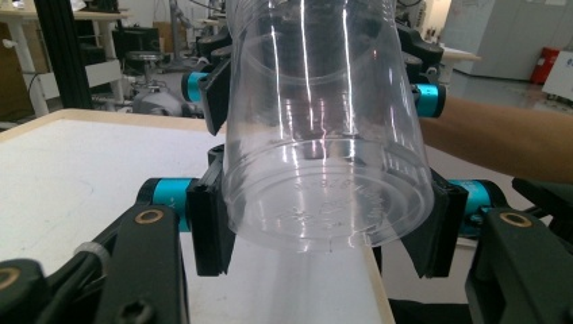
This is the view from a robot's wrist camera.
Operator: Quick one: how much further out is point (539, 70) than point (257, 84)?
Robot: 4.695 m
Operator: Give me the range from the camera to point (126, 127).
Robot: 0.517 m
Operator: How much distance lies between point (257, 84) and point (110, 91), point to point?
Robot: 3.003 m
Operator: For my depth test, please say which of point (143, 245) and point (110, 91) is the farther object.
Robot: point (110, 91)
Operator: Tell me the distance from the camera to point (184, 191).
Robot: 0.086 m
